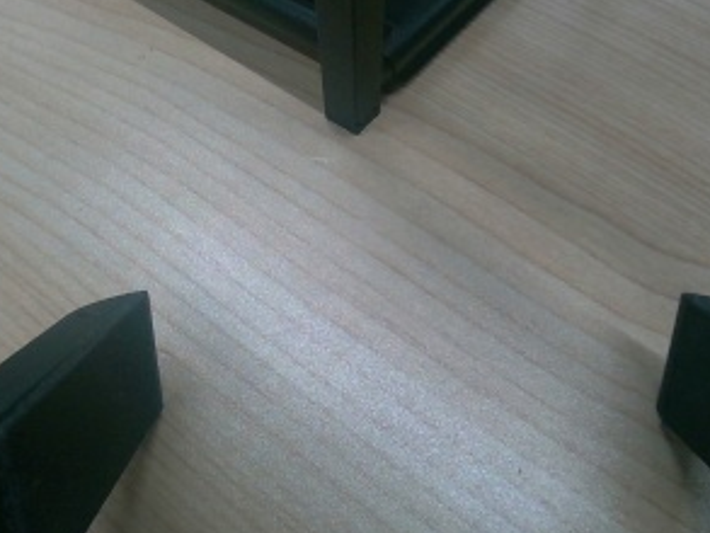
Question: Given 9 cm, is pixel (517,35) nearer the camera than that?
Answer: No

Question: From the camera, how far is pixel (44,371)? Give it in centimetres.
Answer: 6.4 cm

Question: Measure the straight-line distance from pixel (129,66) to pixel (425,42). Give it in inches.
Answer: 3.3 in

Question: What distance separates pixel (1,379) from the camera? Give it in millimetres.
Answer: 62 mm

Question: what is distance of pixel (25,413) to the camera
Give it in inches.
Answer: 2.3 in

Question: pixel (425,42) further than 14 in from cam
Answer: No

